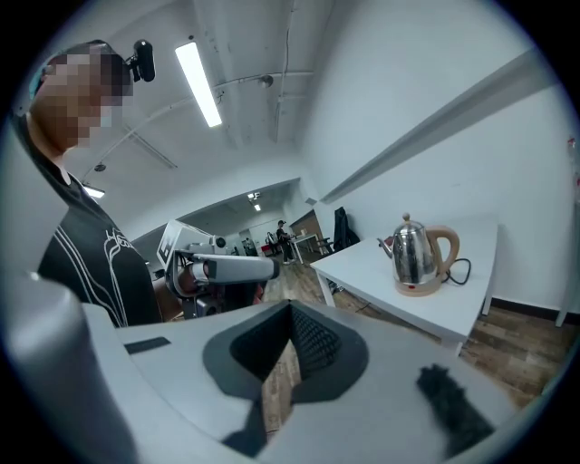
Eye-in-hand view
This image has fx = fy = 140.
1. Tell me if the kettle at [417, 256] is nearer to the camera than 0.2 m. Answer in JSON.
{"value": false}
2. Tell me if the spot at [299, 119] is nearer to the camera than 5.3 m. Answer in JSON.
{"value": true}
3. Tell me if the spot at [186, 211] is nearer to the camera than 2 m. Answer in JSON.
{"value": false}
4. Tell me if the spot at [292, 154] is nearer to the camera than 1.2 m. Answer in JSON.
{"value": false}
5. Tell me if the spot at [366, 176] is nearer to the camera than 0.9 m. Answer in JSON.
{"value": false}
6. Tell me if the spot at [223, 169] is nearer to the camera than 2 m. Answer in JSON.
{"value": false}
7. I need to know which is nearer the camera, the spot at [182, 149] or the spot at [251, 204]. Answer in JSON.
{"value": "spot at [182, 149]"}
